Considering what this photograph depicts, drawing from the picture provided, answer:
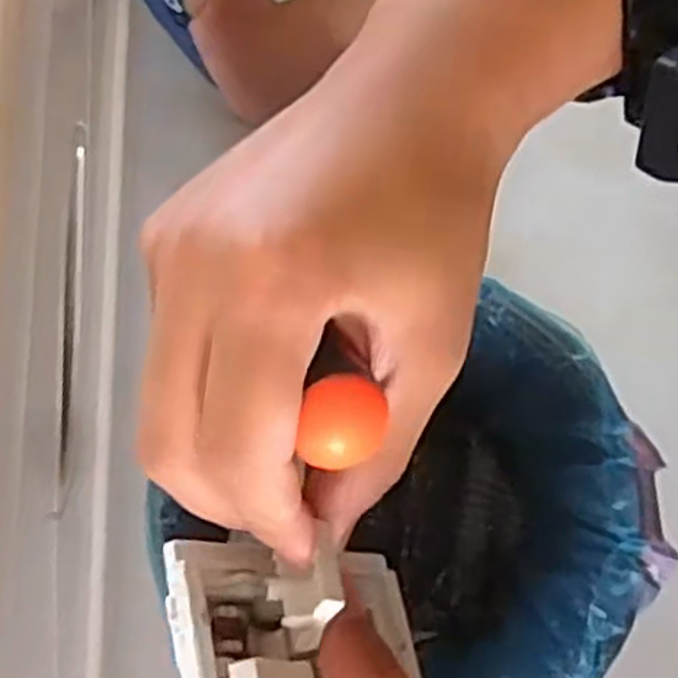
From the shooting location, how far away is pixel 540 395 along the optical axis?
52.1 centimetres

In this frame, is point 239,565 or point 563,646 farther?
point 563,646

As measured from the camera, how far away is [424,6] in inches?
8.95

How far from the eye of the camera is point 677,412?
0.851 metres

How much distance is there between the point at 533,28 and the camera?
0.743ft

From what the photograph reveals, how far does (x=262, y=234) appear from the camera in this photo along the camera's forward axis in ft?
0.606

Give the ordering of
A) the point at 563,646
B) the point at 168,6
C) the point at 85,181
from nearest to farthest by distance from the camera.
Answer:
the point at 563,646, the point at 85,181, the point at 168,6

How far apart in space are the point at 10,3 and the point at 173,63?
1.537 feet

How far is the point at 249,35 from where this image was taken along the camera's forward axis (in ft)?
2.226

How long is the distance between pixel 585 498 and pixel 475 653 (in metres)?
0.136

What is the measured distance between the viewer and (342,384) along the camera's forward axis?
0.633 feet

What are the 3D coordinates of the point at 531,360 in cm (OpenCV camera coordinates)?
(10.5, 1.2, 51.7)

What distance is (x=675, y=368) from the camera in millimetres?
860

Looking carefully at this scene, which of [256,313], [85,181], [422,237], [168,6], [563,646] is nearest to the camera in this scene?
[256,313]

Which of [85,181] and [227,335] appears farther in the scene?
[85,181]

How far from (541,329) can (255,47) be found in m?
0.324

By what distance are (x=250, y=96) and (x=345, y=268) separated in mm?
560

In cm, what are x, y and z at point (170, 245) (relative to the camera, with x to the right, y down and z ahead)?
(-3.8, -2.1, 20.4)

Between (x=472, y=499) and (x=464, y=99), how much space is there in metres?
0.440

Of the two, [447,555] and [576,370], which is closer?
[576,370]

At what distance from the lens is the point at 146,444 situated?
0.660 ft

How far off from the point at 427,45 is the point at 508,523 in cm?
43.7

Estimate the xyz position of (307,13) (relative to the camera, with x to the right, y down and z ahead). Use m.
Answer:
(-0.022, -0.217, 0.618)
